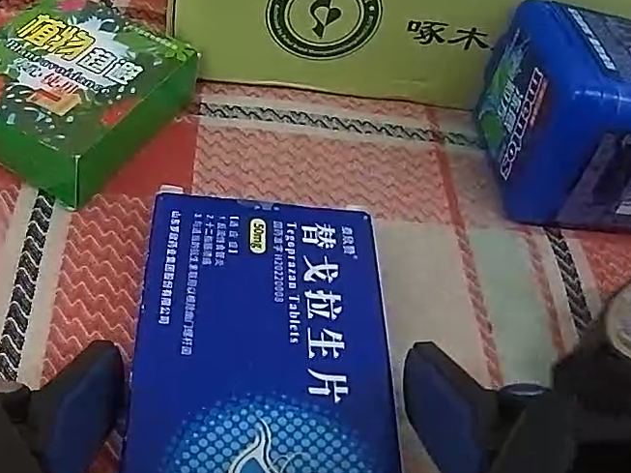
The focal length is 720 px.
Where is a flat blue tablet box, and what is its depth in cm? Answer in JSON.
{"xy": [265, 360], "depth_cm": 14.1}
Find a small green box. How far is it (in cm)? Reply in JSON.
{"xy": [76, 89], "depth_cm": 20.3}
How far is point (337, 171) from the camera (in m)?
0.221
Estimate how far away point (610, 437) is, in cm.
8.9
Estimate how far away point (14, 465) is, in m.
0.077
